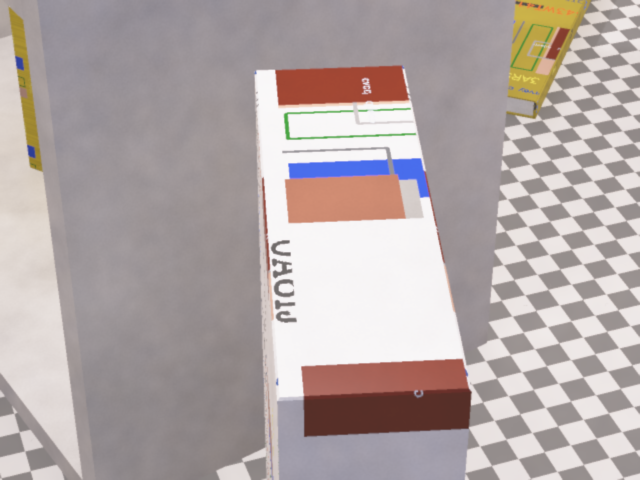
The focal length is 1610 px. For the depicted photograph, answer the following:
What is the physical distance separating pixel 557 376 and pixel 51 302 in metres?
0.293

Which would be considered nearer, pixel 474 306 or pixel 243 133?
pixel 243 133

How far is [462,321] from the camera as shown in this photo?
90.3 centimetres

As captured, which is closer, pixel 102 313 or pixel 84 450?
pixel 102 313

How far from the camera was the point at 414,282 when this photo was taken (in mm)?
530

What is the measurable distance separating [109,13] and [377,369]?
0.758 ft

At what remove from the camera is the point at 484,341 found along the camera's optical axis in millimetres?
925

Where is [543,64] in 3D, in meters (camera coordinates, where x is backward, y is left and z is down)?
(-1.143, -0.159, -0.125)

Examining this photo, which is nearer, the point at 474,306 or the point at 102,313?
the point at 102,313

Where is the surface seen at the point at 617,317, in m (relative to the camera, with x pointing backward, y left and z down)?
(-0.945, -0.175, 0.046)

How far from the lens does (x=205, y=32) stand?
0.689m

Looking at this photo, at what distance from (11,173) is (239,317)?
297 mm

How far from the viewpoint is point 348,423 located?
1.622 ft

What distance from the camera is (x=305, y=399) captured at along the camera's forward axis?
487 mm

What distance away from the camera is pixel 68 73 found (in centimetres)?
65.9

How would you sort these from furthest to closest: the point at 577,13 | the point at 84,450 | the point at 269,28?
the point at 577,13 > the point at 84,450 > the point at 269,28

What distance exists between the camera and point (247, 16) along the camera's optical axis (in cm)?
69.8

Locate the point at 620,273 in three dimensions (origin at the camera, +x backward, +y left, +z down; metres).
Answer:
(-0.978, -0.183, 0.020)

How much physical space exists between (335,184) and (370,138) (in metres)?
0.032

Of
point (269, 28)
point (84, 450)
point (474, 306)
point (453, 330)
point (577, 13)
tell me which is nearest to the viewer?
point (453, 330)

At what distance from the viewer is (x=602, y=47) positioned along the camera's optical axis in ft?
3.904

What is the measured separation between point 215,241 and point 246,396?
0.108 m

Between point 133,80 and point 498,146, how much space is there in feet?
0.777
